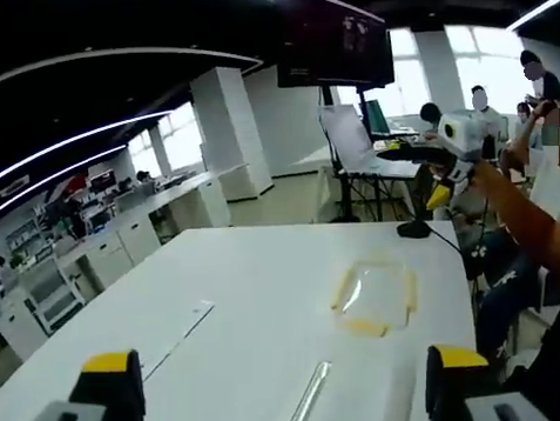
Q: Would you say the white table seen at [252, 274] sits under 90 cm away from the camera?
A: yes
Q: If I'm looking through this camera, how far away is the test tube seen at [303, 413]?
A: 25.9 cm
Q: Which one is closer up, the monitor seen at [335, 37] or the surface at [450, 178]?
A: the surface at [450, 178]
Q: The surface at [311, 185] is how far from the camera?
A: 435.5 cm
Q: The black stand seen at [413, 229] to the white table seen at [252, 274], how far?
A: 47.0 cm
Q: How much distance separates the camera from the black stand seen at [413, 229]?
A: 62.4 cm
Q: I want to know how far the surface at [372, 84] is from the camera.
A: 91.0 cm
